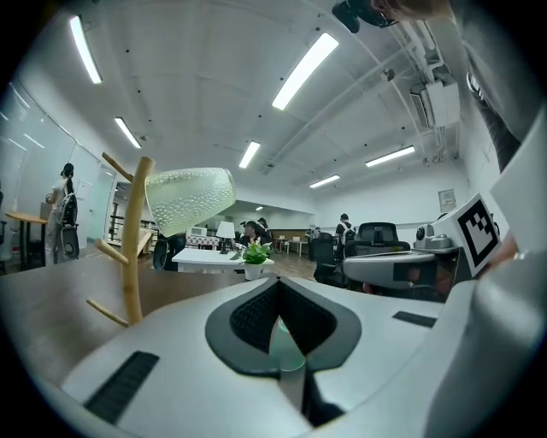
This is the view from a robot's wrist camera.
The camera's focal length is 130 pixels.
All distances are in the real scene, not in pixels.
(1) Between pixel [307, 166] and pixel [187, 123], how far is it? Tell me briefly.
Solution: Straight-line distance, pixel [187, 123] to pixel [307, 166]: 3.94 m.
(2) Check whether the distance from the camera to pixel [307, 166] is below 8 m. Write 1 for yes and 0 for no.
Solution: 1
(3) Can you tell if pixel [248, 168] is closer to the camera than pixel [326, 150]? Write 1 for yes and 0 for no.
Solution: 0
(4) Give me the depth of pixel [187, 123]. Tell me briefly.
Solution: The camera is separated from pixel [187, 123] by 2.59 m.
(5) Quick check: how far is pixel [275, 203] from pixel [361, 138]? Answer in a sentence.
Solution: Measured in 3D, the distance from pixel [275, 203] to pixel [361, 138] is 3.77 m.
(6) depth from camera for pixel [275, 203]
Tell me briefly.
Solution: Pixel [275, 203] is at a depth of 5.36 m.
